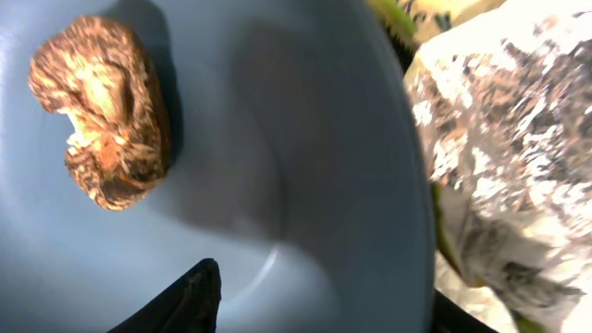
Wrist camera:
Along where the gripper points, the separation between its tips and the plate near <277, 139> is 2.3 centimeters.
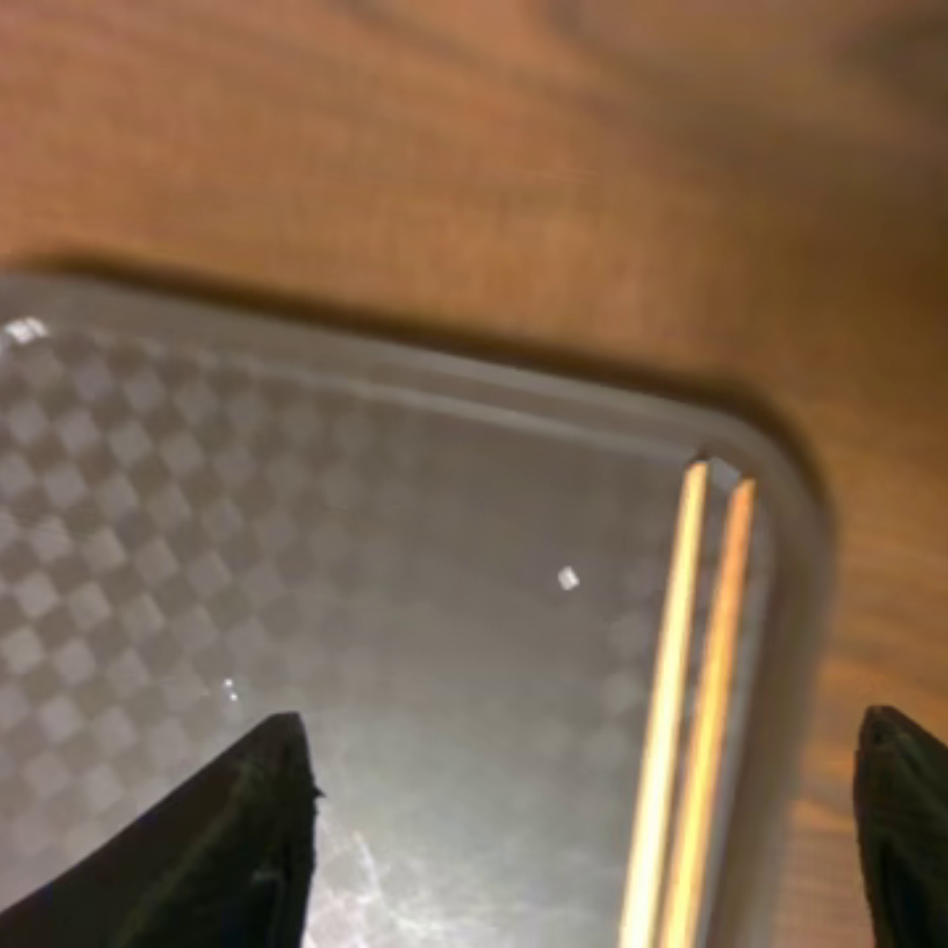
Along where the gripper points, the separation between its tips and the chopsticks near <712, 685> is 13.6 centimeters.
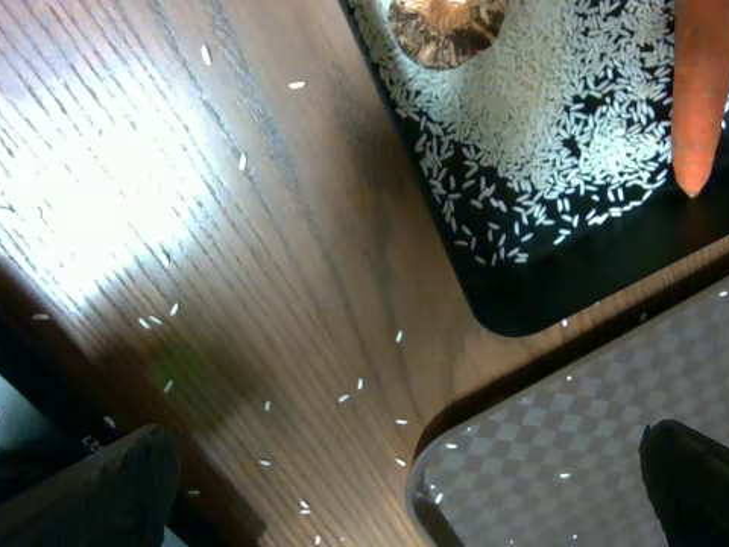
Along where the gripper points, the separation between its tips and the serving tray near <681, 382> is 16.5 centimeters.
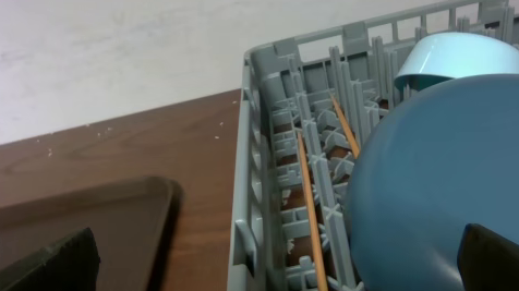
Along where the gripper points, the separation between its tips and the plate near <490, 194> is 6.8 centimeters.
